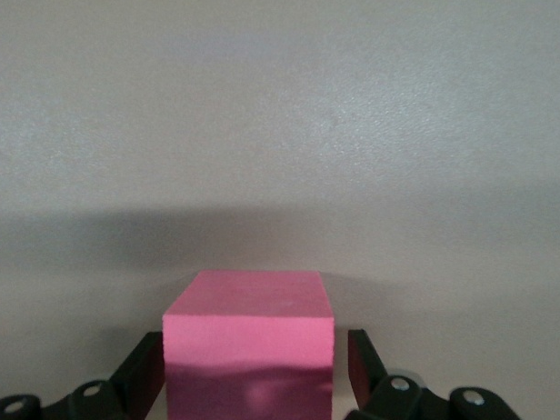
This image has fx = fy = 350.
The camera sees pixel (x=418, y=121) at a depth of 0.168 meters.
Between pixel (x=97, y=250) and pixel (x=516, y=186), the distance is 0.209 meters.
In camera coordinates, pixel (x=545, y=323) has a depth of 0.177 meters.
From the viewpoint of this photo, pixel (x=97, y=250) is 0.174 meters away.
